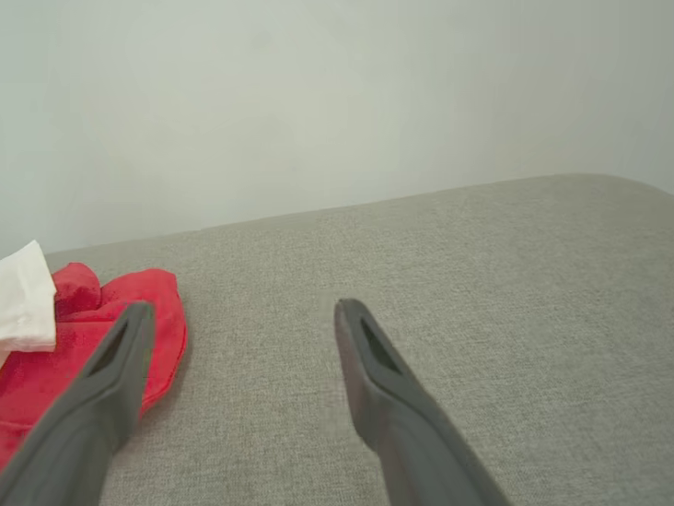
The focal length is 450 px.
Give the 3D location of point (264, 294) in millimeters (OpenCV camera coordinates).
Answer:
(-49, 28, 304)

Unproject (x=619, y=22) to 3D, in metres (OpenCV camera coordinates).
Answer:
(0.329, -0.272, 0.591)

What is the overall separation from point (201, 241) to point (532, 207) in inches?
11.23

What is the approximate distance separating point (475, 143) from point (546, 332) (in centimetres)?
41.5

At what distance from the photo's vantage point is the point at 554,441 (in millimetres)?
205

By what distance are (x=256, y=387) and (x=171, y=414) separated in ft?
0.15

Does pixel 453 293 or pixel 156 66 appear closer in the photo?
pixel 453 293

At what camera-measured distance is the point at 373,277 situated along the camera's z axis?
31.5 centimetres

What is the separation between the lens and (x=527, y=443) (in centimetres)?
20.4

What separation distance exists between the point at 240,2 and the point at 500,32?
30.5 cm

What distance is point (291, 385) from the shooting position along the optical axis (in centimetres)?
23.1

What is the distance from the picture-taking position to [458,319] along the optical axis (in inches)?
10.78

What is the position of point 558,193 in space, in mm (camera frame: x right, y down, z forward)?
(193, -53, 439)

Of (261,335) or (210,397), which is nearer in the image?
(210,397)

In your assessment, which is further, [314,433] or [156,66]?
[156,66]

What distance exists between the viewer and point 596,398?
0.22m

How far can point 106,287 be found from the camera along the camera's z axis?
28.7 centimetres

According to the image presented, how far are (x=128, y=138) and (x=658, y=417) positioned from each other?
1.852 ft

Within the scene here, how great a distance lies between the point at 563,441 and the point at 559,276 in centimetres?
13.1

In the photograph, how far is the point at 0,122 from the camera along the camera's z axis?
50.7cm

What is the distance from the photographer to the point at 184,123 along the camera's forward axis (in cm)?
55.1

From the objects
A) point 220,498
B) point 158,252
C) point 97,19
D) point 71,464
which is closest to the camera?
point 71,464

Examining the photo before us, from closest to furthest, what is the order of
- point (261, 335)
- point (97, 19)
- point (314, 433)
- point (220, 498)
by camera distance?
point (220, 498) → point (314, 433) → point (261, 335) → point (97, 19)
